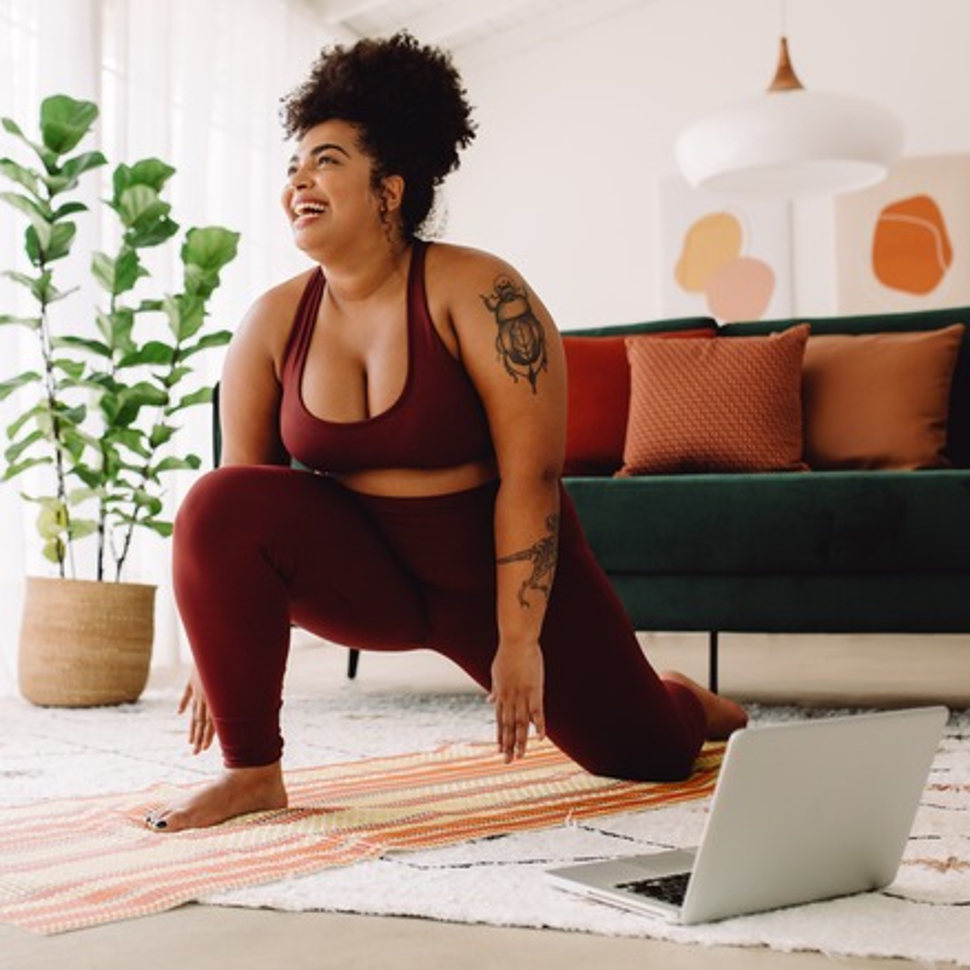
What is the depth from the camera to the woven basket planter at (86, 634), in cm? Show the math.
Edges: (17, 642), (153, 642)
Real size across the view ≈ 29.8 cm
Size in pixels = 153 − 17 = 136 px
Focal length ≈ 1360 px
Depth = focal length × real size ÷ size in pixels = 1360 × 29.8 ÷ 136 = 298.0 cm
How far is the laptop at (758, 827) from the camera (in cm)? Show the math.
Edges: (551, 870), (922, 799)
Real size across the view ≈ 32.7 cm
Size in pixels = √((922 − 551)² + (870 − 799)²) = 378 px
Depth = focal length × real size ÷ size in pixels = 1360 × 32.7 ÷ 378 = 117.7 cm
